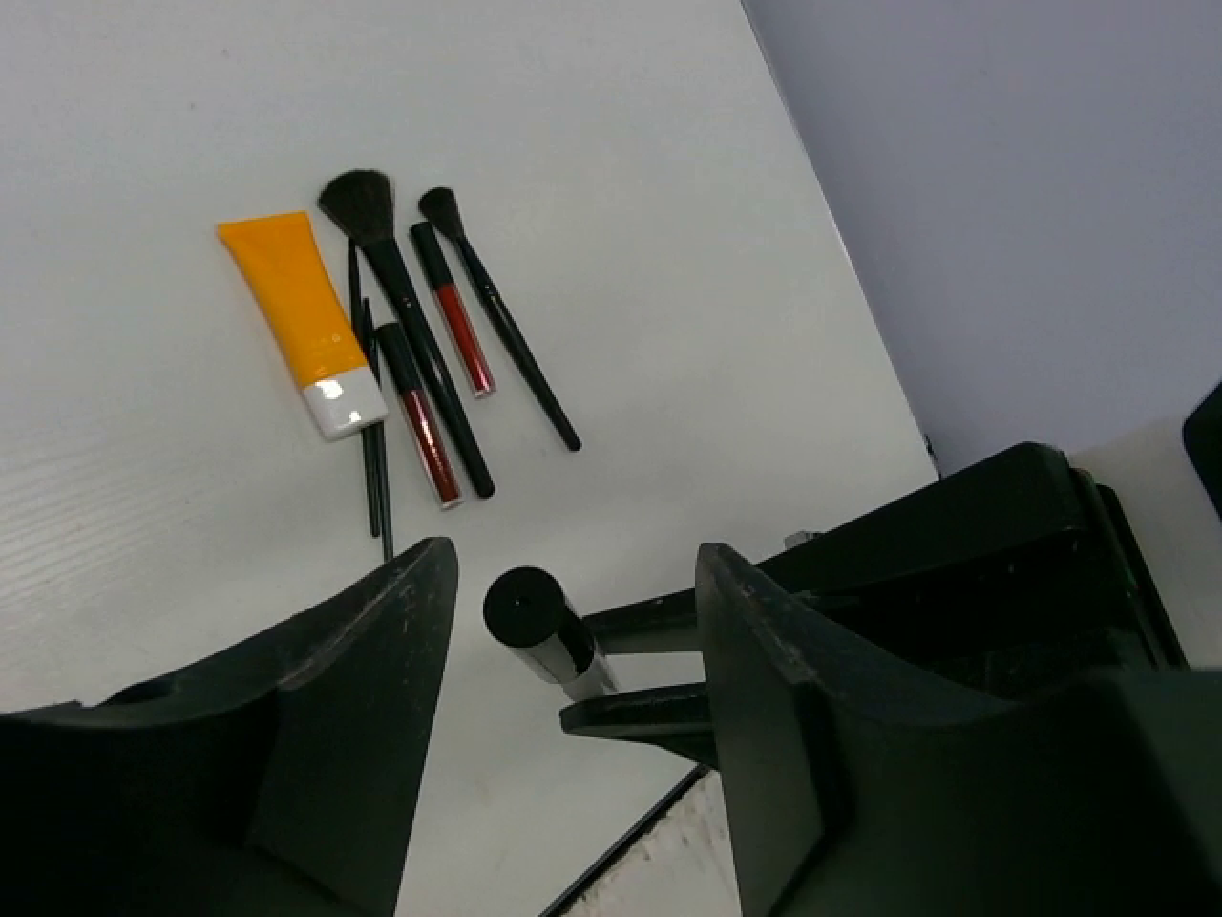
**What is the longest measurement of the orange-white tube at column 273, row 249? (in inches)**
4.6 inches

**How far is the black cap at column 422, row 234 to the white cap at column 346, row 402? (in inches)**
4.5 inches

**Measured side to side, is the orange-white tube at column 273, row 249 larger than 0.56 inches? Yes or no?**
yes

**The white cap at column 346, row 402 is how far from the camera? (in inches)**
14.4 inches

**How far should the jaws open to grab the white cap at column 346, row 402? (in inches)**
1.4 inches

